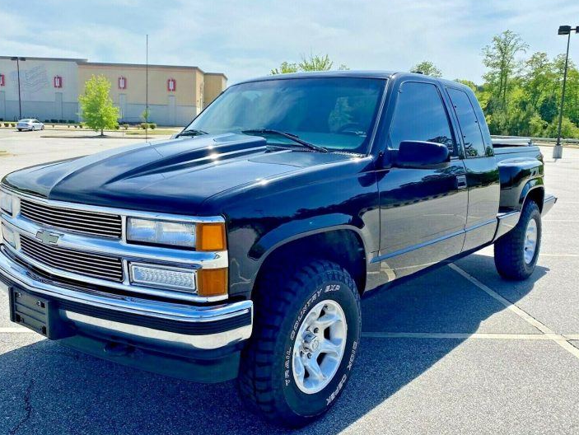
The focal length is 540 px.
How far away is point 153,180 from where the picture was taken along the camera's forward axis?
2.64 meters

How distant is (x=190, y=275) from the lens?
2.35 metres

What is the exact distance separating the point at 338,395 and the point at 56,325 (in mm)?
1588

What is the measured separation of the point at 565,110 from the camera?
7035 cm

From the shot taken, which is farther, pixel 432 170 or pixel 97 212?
pixel 432 170

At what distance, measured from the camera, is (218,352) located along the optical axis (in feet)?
7.82

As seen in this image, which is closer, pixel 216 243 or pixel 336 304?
pixel 216 243

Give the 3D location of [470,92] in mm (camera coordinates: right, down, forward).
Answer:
(1720, -1185, 5133)

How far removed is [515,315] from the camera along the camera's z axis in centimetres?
480

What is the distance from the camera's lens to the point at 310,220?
278 cm

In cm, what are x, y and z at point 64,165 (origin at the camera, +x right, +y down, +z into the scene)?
(-134, -31, 319)

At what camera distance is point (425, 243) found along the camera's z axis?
3.85m

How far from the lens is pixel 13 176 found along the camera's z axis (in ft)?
10.7

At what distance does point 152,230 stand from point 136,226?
84mm

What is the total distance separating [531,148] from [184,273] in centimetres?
545

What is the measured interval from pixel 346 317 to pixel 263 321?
0.67 meters

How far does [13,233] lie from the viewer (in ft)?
10.1

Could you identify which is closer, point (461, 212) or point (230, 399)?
point (230, 399)

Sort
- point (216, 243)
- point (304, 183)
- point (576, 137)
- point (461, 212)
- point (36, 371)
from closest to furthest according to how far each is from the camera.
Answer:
point (216, 243) < point (304, 183) < point (36, 371) < point (461, 212) < point (576, 137)

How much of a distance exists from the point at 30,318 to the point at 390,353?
2.41 m

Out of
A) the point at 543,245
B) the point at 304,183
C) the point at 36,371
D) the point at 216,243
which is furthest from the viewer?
the point at 543,245

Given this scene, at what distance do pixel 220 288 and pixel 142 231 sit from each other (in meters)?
0.43

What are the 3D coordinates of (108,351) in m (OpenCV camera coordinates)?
(-0.85, 0.63, 2.54)
